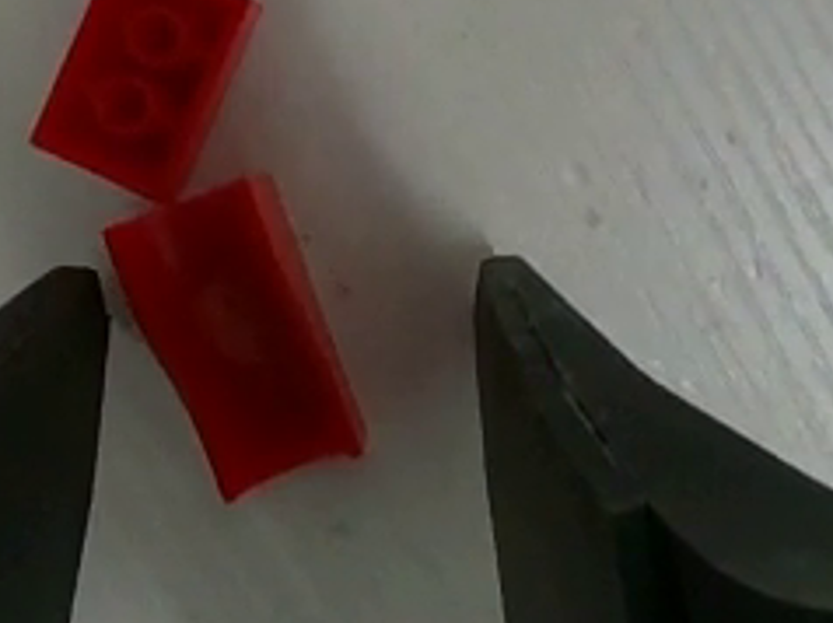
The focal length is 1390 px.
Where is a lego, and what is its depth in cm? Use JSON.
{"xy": [208, 264], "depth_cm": 14.3}
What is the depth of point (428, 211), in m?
0.15
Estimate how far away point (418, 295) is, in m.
0.15
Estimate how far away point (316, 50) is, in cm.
15.4
